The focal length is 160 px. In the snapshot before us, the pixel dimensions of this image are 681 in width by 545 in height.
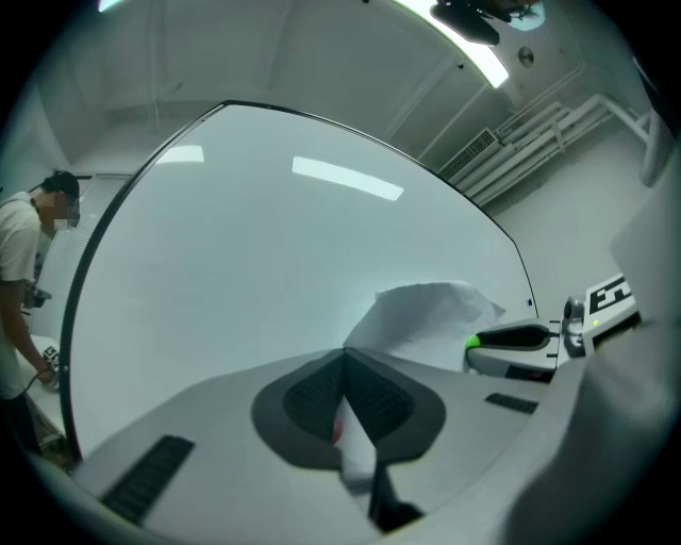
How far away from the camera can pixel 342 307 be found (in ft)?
0.386

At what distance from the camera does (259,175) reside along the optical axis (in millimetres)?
136

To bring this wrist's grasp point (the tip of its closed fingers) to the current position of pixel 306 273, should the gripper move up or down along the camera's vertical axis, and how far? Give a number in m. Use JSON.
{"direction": "up", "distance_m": 0.052}

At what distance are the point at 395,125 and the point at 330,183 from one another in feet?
6.241

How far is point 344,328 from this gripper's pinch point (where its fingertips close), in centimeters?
1.4

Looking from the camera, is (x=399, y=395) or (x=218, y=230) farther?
(x=218, y=230)

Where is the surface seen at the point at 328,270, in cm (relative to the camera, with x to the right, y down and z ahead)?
(-1.0, 0.0, 12.5)

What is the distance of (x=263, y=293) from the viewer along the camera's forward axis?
10.1cm

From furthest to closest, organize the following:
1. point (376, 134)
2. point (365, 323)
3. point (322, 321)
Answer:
1. point (376, 134)
2. point (365, 323)
3. point (322, 321)

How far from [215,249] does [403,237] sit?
0.597ft

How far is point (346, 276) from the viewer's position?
0.129 metres

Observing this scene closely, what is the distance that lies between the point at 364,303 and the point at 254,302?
8.1 centimetres

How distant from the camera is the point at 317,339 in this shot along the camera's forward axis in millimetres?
103

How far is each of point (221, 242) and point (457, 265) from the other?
0.276 metres

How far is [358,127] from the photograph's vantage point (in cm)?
136.2

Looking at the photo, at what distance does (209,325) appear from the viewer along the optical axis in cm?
8.0

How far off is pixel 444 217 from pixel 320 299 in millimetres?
262

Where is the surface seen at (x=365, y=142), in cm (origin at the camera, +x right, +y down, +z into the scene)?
(4.5, -24.2, 25.1)

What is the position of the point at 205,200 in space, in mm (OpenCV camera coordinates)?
(-115, -60, 106)

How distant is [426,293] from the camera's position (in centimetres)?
14.9

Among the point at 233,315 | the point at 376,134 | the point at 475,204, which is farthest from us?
the point at 376,134

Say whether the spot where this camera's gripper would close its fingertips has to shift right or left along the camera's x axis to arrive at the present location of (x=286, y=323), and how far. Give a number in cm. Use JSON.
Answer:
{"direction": "left", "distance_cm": 4.4}

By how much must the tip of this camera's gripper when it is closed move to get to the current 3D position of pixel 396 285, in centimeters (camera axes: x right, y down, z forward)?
(4.3, -4.0, 3.5)

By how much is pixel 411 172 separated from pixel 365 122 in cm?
171.6

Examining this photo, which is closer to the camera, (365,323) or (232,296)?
(232,296)

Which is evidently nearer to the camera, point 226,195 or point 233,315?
point 233,315

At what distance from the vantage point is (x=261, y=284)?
102 millimetres
